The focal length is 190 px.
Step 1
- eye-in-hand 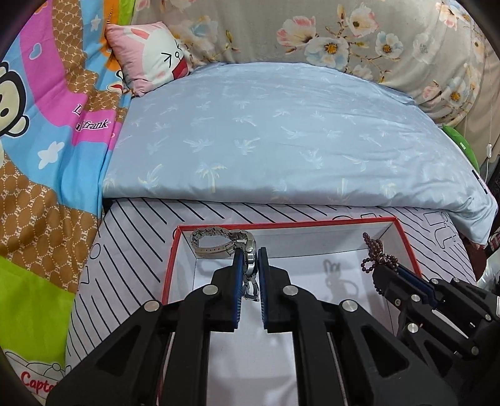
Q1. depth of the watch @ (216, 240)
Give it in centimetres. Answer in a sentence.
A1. It's about 17.1 centimeters away.

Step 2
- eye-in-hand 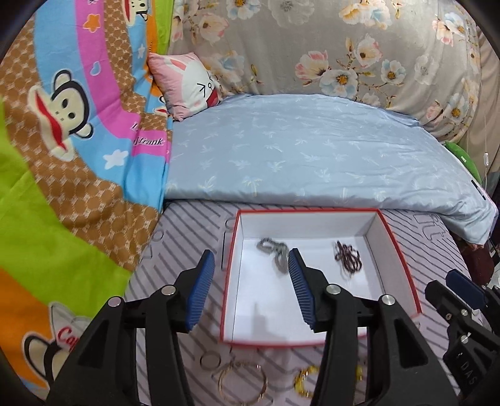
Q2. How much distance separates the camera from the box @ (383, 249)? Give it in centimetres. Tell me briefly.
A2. Estimated at 23.9 centimeters.

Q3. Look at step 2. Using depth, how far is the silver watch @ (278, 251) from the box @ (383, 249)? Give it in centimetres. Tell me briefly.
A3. Around 16.8 centimeters.

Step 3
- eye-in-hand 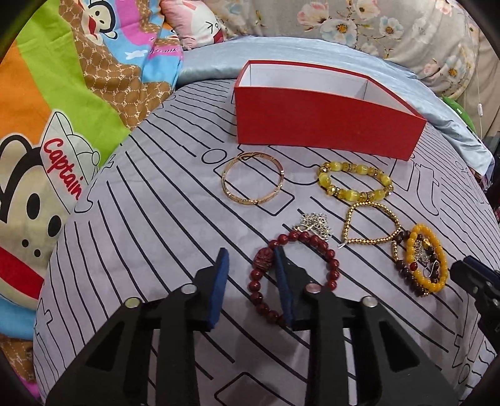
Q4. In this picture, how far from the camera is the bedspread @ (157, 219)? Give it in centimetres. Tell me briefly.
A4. Around 14.5 centimeters.

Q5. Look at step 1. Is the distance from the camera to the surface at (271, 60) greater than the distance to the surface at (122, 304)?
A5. Yes.

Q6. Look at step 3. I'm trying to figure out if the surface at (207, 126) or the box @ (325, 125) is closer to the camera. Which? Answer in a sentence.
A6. Pretty sure it's the box @ (325, 125).

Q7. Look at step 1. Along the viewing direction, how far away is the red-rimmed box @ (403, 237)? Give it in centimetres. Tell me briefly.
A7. Roughly 15.2 centimeters from the viewpoint.

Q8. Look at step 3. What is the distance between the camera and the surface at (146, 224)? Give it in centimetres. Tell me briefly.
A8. Depth: 14.1 centimeters.

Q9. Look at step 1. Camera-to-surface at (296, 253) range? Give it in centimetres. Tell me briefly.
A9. Around 20.4 centimeters.

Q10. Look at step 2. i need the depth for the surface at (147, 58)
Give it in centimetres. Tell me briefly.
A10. Looks like 53.4 centimeters.

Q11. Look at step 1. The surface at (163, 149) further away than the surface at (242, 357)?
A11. Yes.

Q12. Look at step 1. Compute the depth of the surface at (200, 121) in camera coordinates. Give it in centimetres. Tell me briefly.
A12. Maybe 34.9 centimeters.

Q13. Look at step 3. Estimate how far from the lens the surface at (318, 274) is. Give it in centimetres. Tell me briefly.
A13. Looks like 11.7 centimeters.

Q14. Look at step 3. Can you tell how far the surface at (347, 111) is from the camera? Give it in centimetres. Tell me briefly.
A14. Maybe 15.5 centimeters.

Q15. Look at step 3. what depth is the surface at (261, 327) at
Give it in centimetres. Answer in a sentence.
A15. The depth is 9.7 centimeters.

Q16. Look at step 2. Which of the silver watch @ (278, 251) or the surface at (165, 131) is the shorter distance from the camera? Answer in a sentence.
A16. The silver watch @ (278, 251) is closer.

